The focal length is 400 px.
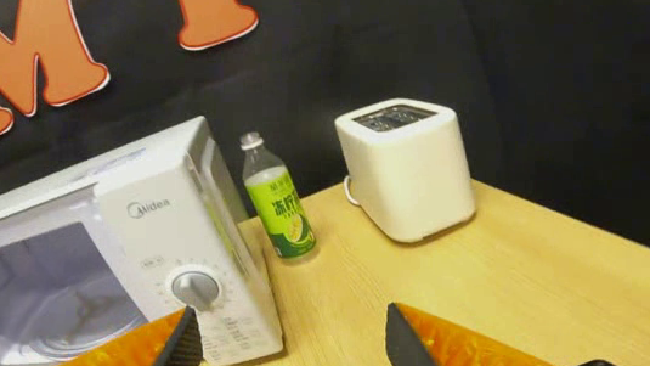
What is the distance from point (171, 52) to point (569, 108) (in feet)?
2.54

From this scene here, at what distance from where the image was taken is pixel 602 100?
0.58 m

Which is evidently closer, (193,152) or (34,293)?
(193,152)

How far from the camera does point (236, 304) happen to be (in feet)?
0.97

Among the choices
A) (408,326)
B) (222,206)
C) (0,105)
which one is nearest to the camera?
(408,326)

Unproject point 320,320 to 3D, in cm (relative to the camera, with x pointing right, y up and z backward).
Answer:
(-0.2, -15.8, -37.1)

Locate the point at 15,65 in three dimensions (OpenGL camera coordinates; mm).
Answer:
(-591, 240, -536)

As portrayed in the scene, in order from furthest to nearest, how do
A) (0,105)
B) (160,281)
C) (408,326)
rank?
(0,105)
(160,281)
(408,326)

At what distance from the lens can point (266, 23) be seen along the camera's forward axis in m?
0.65

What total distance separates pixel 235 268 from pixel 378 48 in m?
0.59

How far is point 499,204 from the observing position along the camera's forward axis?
45.5cm

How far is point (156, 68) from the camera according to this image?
0.62m

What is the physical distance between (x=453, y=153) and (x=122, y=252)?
346mm

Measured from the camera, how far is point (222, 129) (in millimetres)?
683

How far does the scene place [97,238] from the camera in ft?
0.89

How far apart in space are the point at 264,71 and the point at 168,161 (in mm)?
459

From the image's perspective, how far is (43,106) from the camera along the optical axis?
58.0 cm

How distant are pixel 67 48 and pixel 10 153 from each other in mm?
273

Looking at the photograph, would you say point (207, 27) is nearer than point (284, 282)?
No

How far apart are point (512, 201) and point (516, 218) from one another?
0.04 m

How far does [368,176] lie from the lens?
0.47 metres

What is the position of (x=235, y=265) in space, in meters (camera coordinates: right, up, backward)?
(-0.068, -0.074, -0.289)

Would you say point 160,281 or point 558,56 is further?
point 558,56
